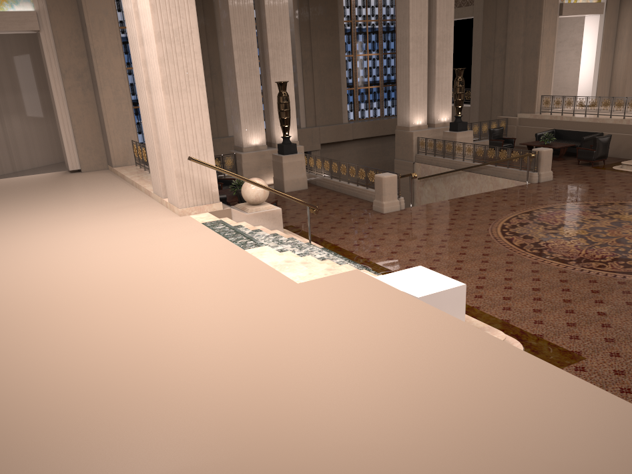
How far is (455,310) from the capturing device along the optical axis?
6.53 m

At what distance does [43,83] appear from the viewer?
20.9 m

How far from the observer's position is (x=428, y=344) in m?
4.83

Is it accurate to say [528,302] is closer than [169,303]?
No

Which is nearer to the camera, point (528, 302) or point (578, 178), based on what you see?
point (528, 302)

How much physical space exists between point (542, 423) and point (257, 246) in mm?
4889

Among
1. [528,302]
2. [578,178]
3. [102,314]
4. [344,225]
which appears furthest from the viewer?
[578,178]

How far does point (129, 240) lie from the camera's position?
859 centimetres

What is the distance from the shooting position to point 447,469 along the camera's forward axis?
3276mm

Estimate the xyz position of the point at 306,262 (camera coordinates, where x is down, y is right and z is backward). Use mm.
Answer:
(325, -120, -7566)

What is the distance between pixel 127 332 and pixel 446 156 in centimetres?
1445

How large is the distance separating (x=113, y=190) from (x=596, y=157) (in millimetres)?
12972

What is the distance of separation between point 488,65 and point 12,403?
21.7 meters

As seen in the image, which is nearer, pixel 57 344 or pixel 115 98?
pixel 57 344

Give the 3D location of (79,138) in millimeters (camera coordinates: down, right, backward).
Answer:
(-2393, -5823, -14863)

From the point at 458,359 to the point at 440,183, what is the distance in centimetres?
1448

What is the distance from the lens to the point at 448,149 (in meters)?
18.2

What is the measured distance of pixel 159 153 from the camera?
10504 millimetres

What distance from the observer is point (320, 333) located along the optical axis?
5.15 metres

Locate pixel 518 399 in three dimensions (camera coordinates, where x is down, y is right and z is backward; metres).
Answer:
(1.12, 1.39, -3.94)

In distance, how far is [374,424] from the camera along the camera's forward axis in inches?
148

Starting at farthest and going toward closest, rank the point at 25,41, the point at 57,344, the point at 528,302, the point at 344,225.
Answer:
the point at 25,41
the point at 344,225
the point at 528,302
the point at 57,344

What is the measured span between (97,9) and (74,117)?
2546 mm
